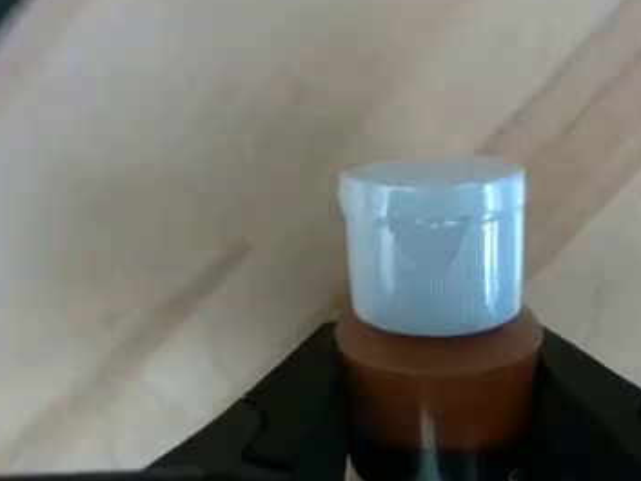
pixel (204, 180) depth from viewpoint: 11cm
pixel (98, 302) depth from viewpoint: 11cm
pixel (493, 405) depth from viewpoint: 8cm
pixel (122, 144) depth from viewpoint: 11cm
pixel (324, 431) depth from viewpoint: 8cm
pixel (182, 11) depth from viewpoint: 10cm
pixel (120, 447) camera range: 12cm
